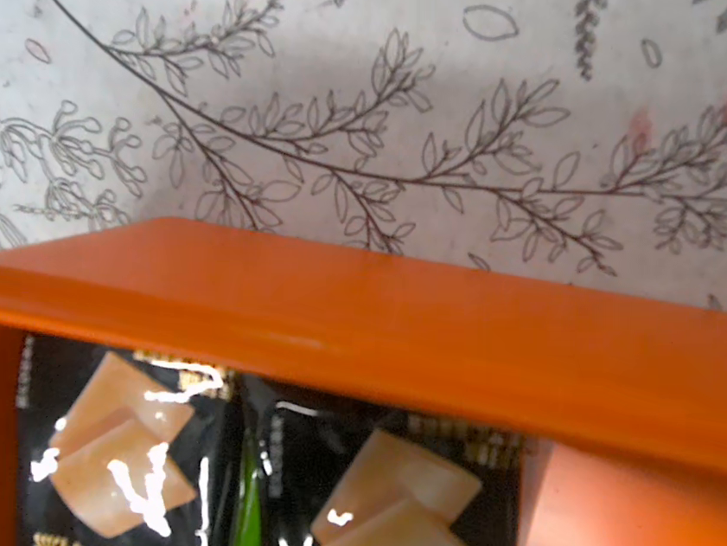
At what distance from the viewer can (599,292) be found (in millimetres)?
110

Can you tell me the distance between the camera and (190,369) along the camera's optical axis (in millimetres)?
103

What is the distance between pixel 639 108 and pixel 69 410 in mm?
116

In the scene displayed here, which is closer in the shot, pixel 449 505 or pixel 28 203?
pixel 449 505

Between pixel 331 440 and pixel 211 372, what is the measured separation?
24mm

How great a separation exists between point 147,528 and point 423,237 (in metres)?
0.073

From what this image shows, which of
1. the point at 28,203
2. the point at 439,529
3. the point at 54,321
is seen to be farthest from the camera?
the point at 28,203

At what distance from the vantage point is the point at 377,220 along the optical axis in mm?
121

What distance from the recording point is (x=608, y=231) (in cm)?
10.9

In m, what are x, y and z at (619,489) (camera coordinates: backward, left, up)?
(-0.116, -0.053, -0.041)

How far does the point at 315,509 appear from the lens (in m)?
0.098

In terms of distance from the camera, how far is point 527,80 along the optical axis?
0.353ft

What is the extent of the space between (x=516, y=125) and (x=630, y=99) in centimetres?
2.1

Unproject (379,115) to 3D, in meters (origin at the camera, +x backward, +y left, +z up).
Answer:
(-0.116, -0.004, 0.029)

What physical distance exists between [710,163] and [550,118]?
0.030 m

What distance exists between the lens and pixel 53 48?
0.435ft

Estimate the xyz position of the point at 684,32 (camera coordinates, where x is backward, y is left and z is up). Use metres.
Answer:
(-0.099, -0.057, 0.040)

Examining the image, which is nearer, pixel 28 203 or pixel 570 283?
pixel 570 283

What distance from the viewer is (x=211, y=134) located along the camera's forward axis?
0.127 metres

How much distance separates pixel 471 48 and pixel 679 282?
5.8 cm

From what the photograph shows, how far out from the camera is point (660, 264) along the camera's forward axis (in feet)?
0.353

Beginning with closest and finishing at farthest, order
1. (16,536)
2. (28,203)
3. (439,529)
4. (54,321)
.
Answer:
(54,321) < (439,529) < (16,536) < (28,203)

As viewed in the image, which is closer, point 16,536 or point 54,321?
point 54,321
